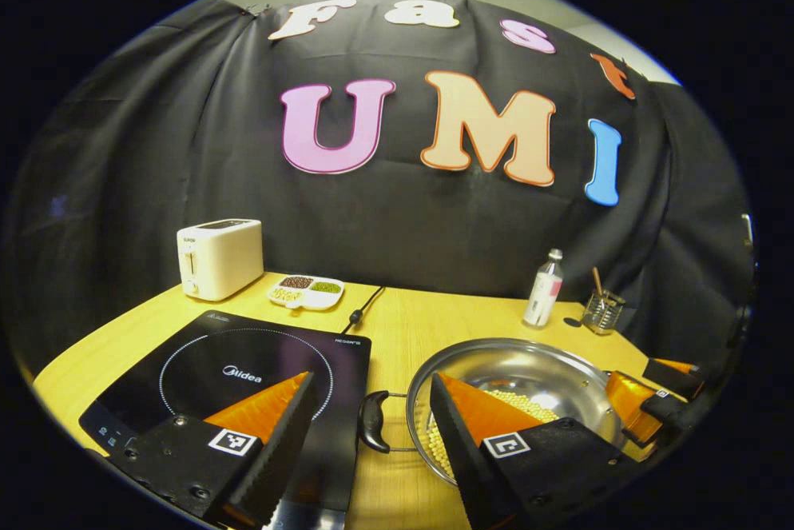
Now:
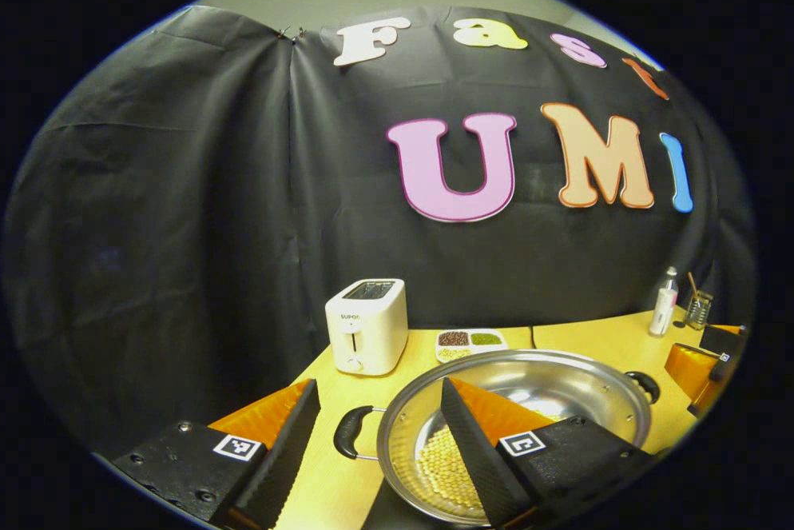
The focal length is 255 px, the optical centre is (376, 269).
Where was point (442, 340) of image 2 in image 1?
[284, 282]
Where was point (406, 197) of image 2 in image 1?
[282, 150]
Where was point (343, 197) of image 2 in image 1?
[234, 150]
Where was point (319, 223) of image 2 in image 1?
[210, 171]
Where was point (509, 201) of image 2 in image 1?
[370, 158]
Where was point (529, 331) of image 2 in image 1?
[379, 290]
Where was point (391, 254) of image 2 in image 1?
[262, 200]
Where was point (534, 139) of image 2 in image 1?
[415, 104]
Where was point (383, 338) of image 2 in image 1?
[214, 264]
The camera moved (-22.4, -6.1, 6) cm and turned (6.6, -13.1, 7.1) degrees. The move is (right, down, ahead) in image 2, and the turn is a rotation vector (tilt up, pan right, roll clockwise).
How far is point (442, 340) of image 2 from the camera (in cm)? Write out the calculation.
Match in image 1: (284, 282)
Lens distortion: too large to triangulate
Depth ≈ 54.5 cm
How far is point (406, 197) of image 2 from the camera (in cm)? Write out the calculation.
Match in image 1: (282, 150)
Lens distortion: too large to triangulate
Depth ≈ 60.7 cm
